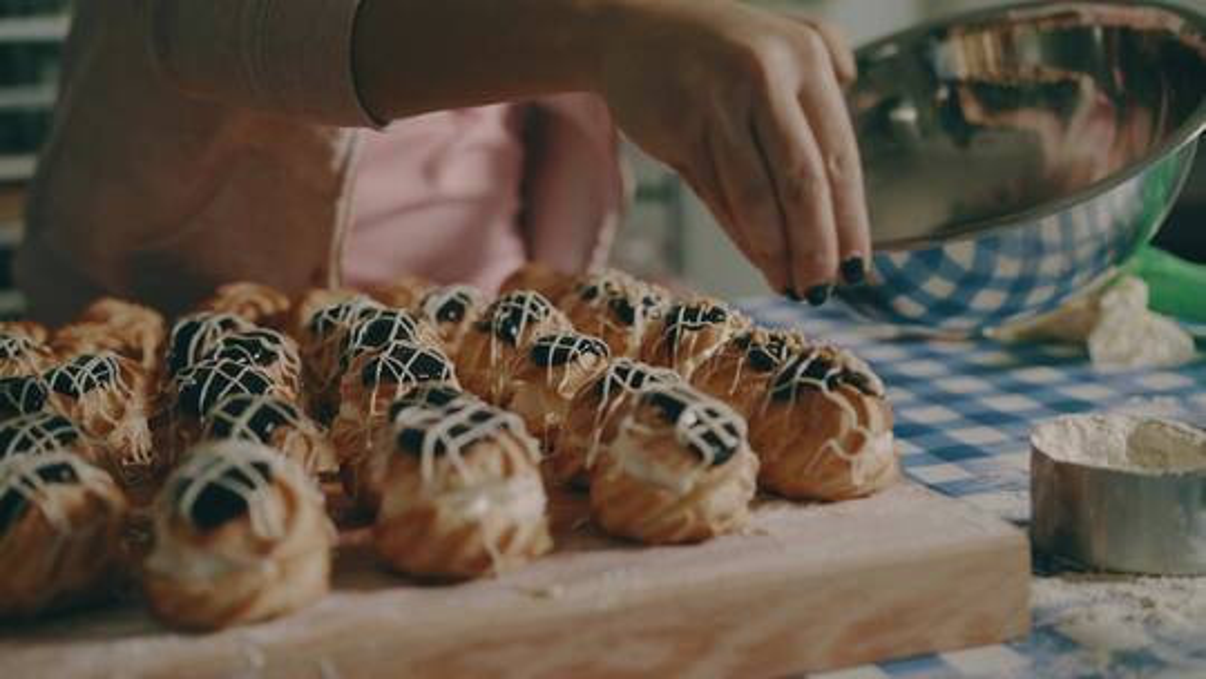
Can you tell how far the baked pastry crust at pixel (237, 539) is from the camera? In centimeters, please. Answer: 53.9 cm.
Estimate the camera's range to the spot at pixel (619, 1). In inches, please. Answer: 23.6 in.
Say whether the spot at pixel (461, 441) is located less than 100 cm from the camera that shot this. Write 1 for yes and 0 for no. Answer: 1
